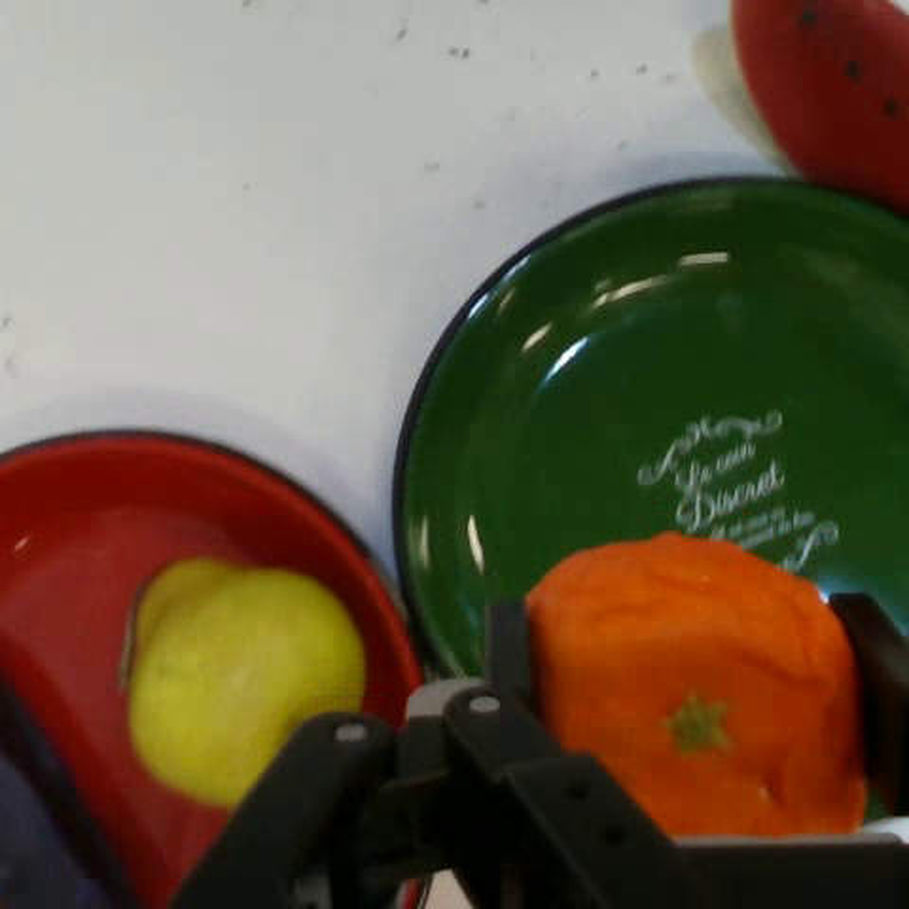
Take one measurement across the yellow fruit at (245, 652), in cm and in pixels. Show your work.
Real size ≈ 7.7 cm
Endpoints: (131, 740), (328, 589)
Size in the image = √((328 − 131)² + (740 − 589)²) = 248 px
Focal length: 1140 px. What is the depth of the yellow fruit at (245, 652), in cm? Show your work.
Distance = focal length × real size ÷ size in the image = 1140 × 7.7 ÷ 248 = 35.4 cm
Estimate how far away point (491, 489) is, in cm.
41.3
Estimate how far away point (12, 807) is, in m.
0.392
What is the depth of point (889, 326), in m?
0.396
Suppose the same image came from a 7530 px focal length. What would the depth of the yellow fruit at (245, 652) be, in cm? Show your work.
Distance = focal length × real size ÷ size in the image = 7530 × 7.7 ÷ 248 = 233.8 cm
